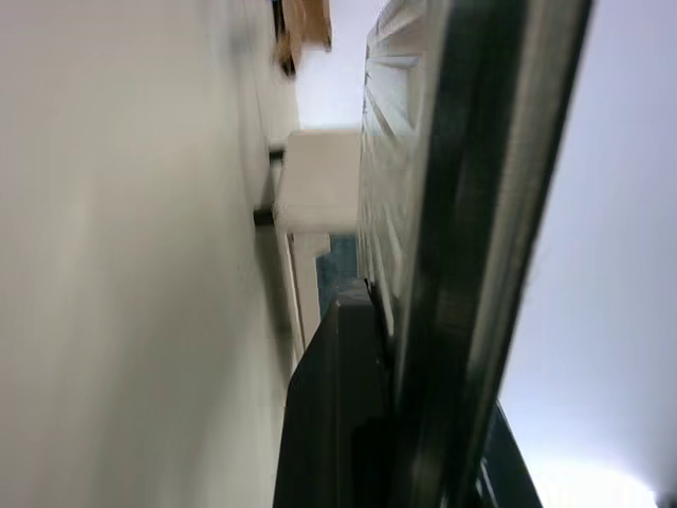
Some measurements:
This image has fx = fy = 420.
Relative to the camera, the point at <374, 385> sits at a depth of 59 mm.
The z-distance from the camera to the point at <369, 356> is 61 mm.
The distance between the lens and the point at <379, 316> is 68 mm.
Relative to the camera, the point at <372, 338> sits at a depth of 64 mm.
